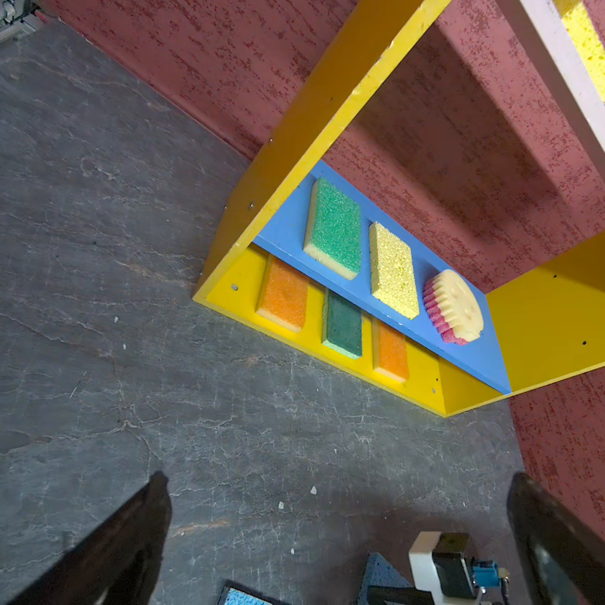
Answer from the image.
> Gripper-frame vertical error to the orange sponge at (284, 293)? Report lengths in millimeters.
121 mm down
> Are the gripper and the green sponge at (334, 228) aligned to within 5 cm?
yes
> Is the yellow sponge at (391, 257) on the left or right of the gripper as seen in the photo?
right
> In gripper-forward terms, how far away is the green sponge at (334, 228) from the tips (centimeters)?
33.2 cm
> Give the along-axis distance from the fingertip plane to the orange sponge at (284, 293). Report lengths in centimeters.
37.7 cm
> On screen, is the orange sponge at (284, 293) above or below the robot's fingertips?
above
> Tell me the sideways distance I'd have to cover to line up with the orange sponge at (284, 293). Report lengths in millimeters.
73 mm left
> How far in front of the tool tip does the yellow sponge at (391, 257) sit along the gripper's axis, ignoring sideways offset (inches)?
15.1 in
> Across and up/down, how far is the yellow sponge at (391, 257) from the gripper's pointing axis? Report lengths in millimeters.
78 mm right, 74 mm down
